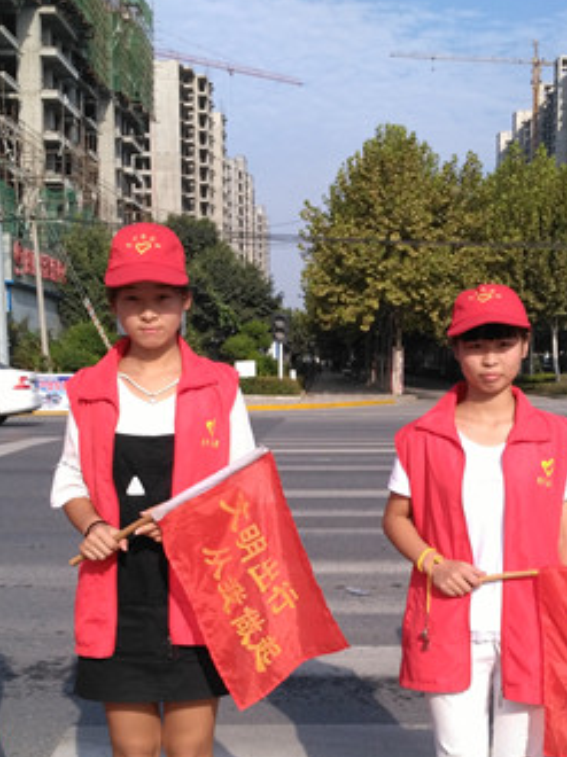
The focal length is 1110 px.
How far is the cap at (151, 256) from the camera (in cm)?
241.0
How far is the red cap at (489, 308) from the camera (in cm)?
251.1
